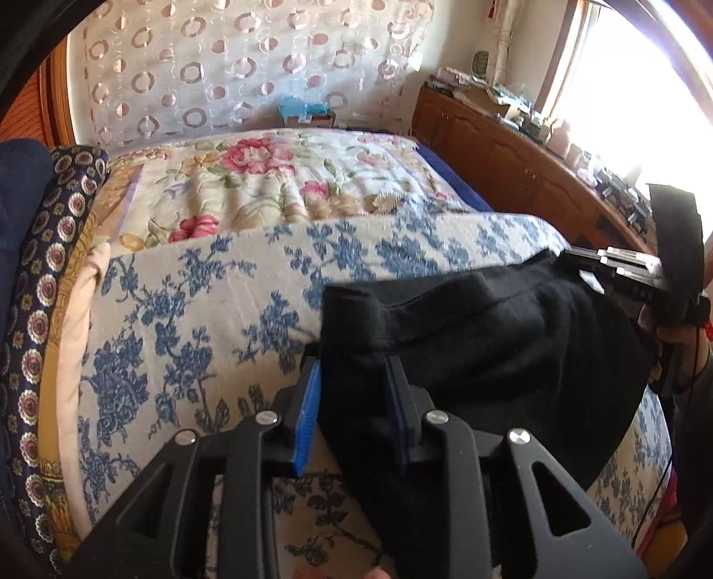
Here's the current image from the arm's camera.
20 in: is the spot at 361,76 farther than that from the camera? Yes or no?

Yes

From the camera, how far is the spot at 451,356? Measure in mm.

About 136 mm from the camera.

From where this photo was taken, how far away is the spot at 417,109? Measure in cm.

173.6 cm, roughly.

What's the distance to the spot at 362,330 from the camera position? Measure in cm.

Roughly 13.2 cm.

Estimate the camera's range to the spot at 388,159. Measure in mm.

Roughly 989 mm from the viewpoint.

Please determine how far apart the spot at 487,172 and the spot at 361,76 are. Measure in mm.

Roughly 1049 mm in a straight line.

